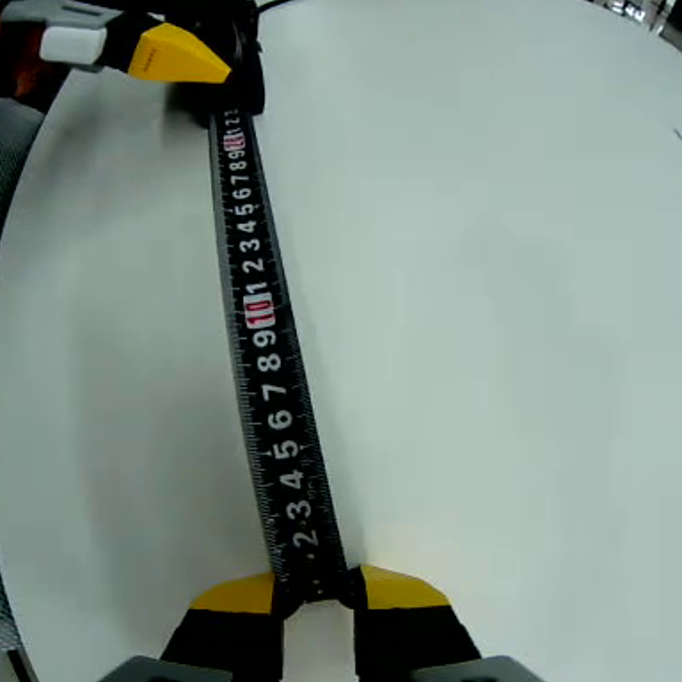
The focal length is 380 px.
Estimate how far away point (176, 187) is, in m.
0.162
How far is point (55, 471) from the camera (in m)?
0.141
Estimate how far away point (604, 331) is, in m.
0.135
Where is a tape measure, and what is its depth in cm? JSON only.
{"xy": [276, 412], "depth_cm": 12.2}
